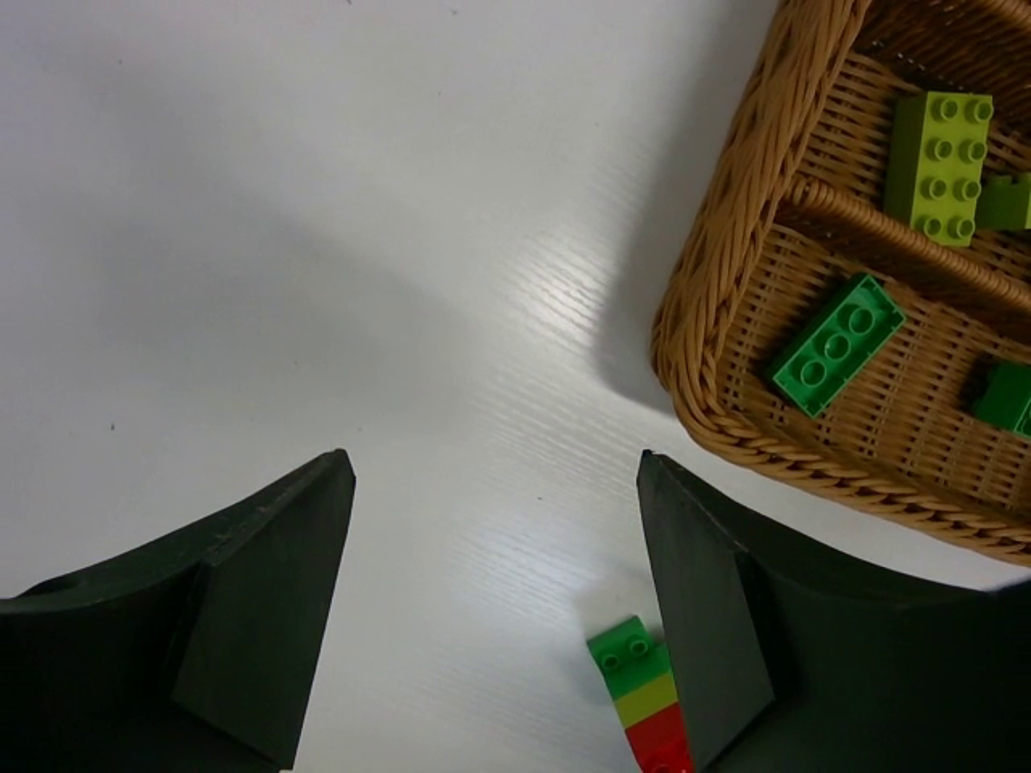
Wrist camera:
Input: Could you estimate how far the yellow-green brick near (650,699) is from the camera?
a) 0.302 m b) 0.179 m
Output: a
